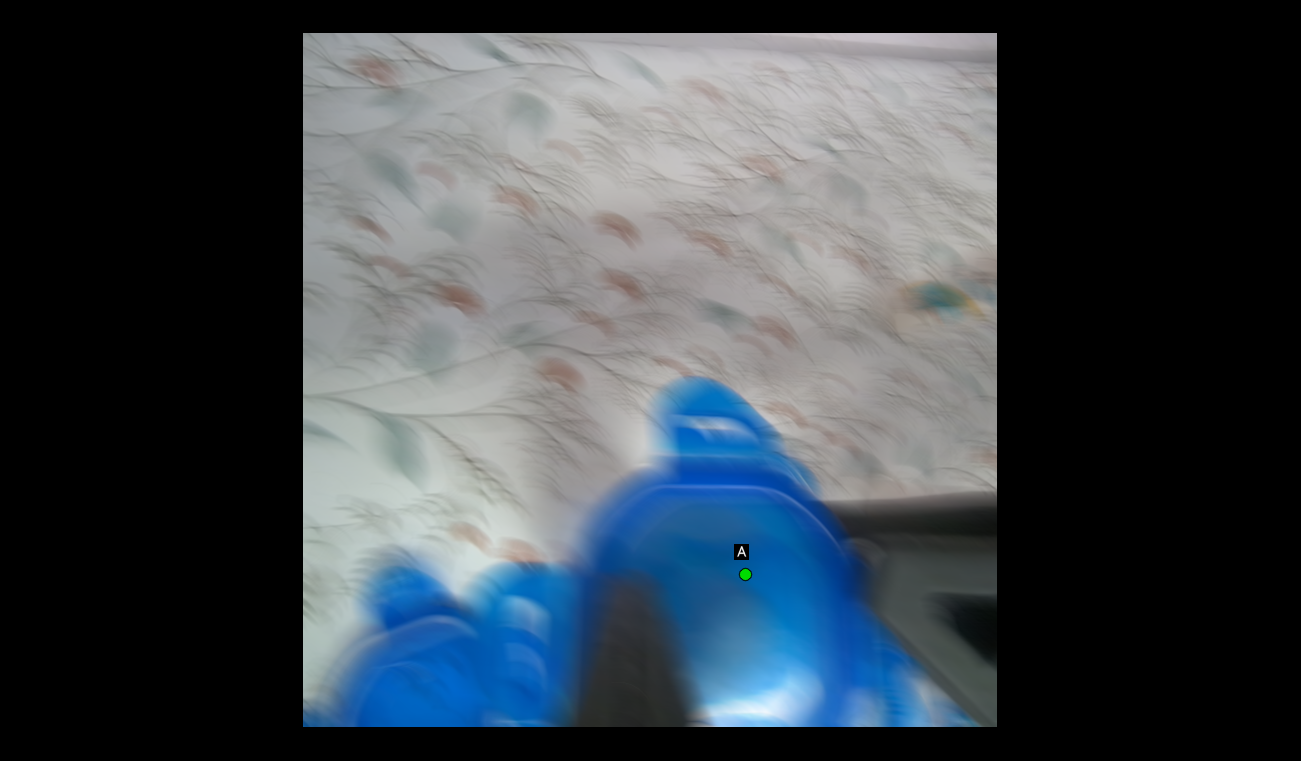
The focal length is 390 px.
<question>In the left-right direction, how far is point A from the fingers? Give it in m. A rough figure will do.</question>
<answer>Right 0.03 meters.</answer>
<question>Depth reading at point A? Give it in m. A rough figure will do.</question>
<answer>Approx. 0.10 meters.</answer>
